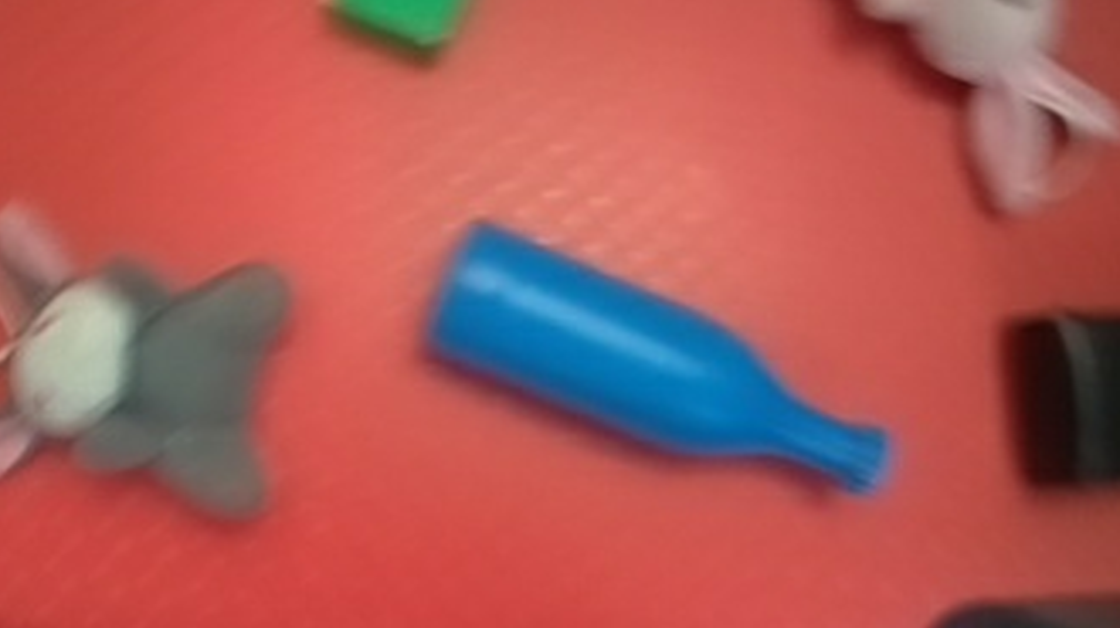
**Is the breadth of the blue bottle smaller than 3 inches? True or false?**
True

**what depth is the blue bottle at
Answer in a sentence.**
I'd estimate 9.5 inches.

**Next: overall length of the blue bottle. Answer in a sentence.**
I'd say 4.2 inches.

